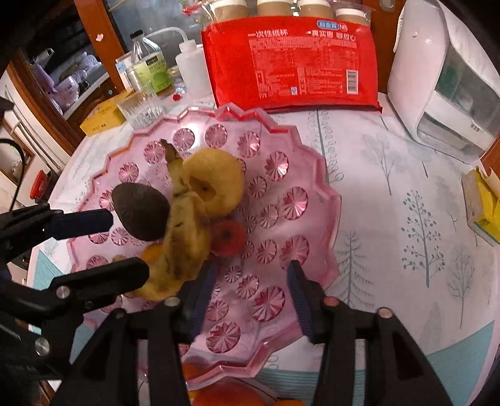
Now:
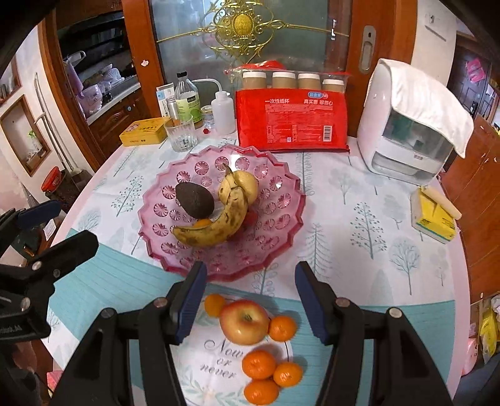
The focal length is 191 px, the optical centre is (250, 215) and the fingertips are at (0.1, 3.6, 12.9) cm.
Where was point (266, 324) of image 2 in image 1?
out of view
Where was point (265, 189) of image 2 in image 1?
[258, 178]
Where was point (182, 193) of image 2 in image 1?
[118, 203]
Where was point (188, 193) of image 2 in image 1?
[125, 203]
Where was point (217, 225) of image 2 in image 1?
[157, 275]
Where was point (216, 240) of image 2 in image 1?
[158, 296]
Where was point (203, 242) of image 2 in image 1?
[147, 296]
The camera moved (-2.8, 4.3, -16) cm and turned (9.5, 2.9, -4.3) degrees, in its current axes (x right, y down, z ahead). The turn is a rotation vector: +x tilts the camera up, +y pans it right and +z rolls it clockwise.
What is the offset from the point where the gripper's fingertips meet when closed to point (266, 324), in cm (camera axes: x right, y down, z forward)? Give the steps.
In image 1: out of view, so can't triangulate
Estimated depth: about 21.3 cm
Right of the camera: about 1.9 cm
Down from the camera: about 13.8 cm
From the fingertips = (right, down, depth) - fingertips = (1.9, 13.8, 21.3) - (0.1, 3.6, 12.9) = (1.8, 10.2, 8.4) cm
Would closing now pinch that exact spot? no
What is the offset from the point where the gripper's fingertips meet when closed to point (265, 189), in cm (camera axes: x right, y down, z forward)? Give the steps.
In image 1: (258, 178)
Lens distortion: small
With the camera's turn undone = (258, 178) rotated by (-9.5, -2.9, 4.3) degrees = (250, 210)
Shift in y = 210 - 189 = 21 px
Pixels from centre = 210 - 215 = -5 px
Depth = (focal length * move down - pixels from centre * move ahead) / shift = (191 * 4.3 - (-5) * (-16)) / 21 = (821.3 - 80) / 21 = 741.3 / 21 = 35.3 cm
Right of the camera = (x - centre x) * depth / focal length = (265 - 250) * 35.3 / 191 = 2.8 cm
Down from the camera = (y - centre y) * depth / focal length = (189 - 215) * 35.3 / 191 = -4.8 cm
From the fingertips = (right, down, depth) - fingertips = (2.8, -4.8, 35.3) - (0.1, 3.6, 12.9) = (2.7, -8.4, 22.4) cm
Would closing now pinch that exact spot? no
